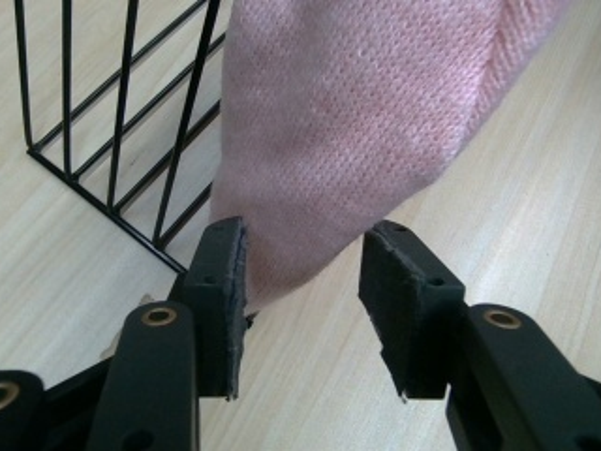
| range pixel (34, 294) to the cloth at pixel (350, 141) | 20 cm. |
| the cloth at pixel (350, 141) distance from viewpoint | 9 cm. |
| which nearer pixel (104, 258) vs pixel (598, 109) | Pixel (104, 258). |
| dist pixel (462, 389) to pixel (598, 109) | 30 cm. |
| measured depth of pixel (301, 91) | 9 cm. |
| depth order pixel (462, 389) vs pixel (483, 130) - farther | Pixel (483, 130). |
